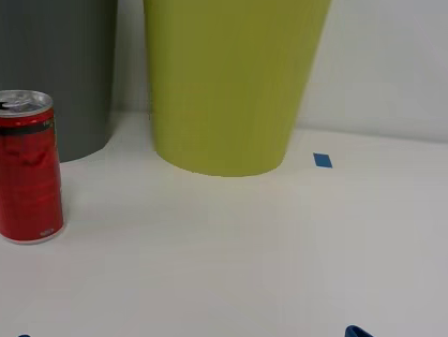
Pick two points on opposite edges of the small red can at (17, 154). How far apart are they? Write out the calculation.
Physical size ~ 11.1 cm
Edges: (11, 91), (27, 241)
Apparent size = sqrt((27 - 11)**2 + (241 - 91)**2) = 151 px
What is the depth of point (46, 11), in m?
0.35
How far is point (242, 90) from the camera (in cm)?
39.0
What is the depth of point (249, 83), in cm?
38.6
